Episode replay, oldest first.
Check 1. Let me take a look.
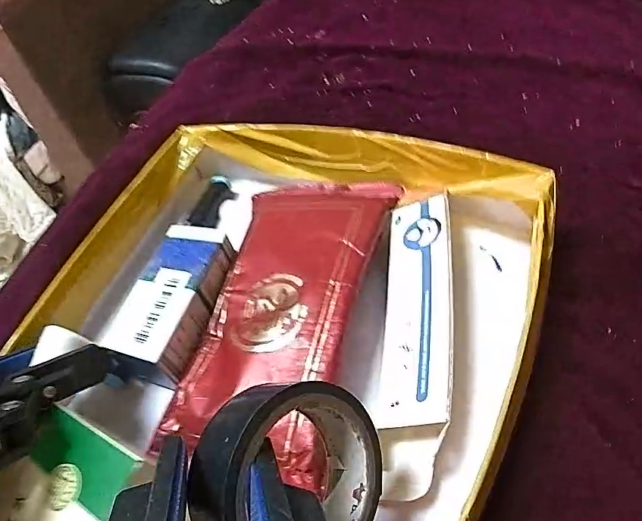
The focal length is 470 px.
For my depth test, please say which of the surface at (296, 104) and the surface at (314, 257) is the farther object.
The surface at (296, 104)
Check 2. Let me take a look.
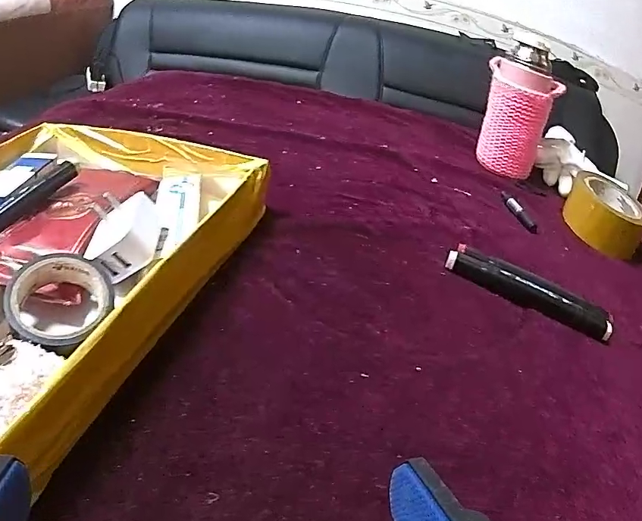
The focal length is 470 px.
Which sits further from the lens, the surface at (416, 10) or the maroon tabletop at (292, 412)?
The surface at (416, 10)
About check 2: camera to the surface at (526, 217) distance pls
0.456m
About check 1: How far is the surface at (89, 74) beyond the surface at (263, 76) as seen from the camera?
0.776m
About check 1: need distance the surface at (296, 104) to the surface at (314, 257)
0.187m
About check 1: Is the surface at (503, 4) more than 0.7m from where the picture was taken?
Nope
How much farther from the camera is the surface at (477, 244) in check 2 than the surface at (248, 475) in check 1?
0.296m
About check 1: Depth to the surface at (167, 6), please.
1.351m
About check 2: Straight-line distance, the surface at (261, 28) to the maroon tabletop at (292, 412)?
1.532m
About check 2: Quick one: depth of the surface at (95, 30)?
1.568m
